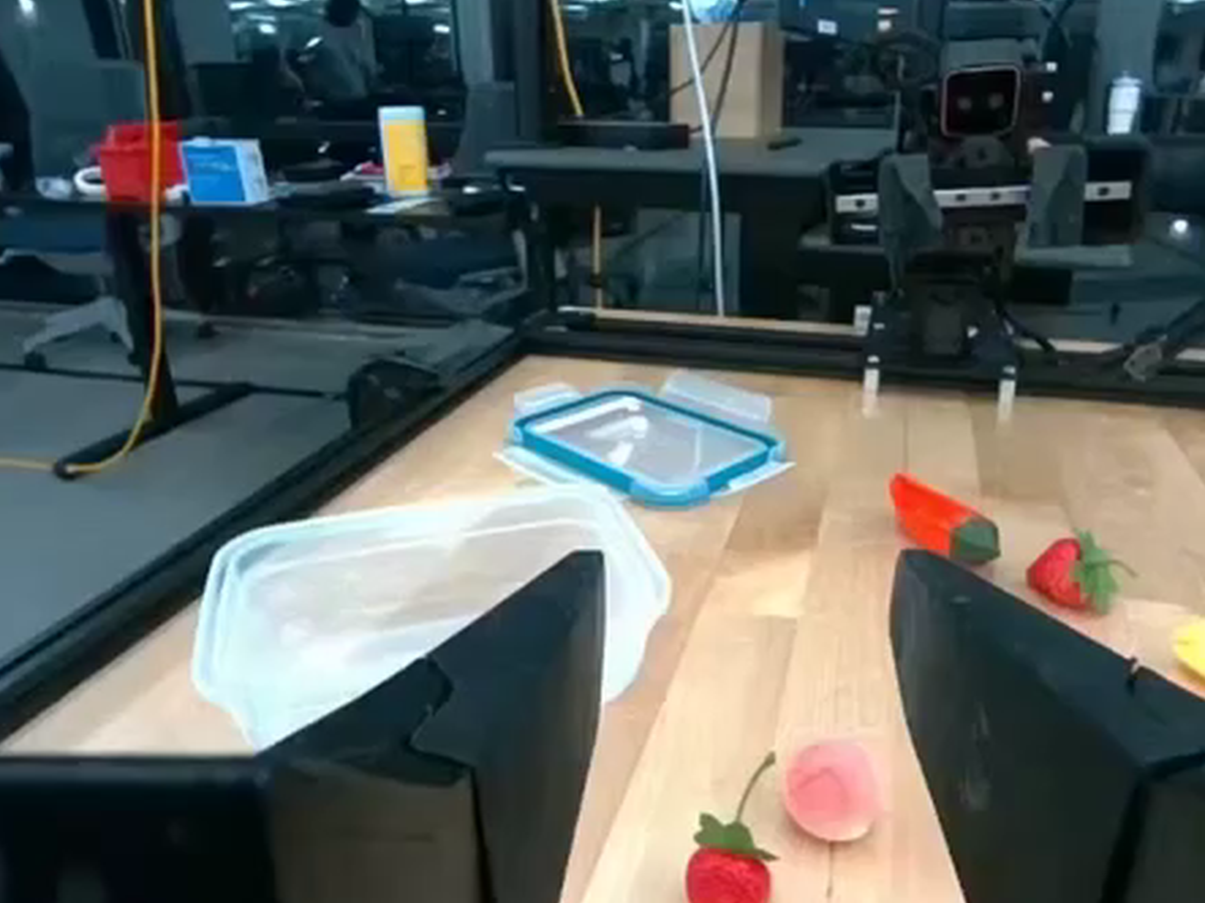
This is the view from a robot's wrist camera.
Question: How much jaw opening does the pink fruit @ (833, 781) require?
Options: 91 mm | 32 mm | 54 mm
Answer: 32 mm

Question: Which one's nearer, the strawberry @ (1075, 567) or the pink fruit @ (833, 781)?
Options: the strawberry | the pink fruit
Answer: the pink fruit

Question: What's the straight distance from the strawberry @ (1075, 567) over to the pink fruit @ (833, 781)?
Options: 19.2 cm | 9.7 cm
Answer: 19.2 cm

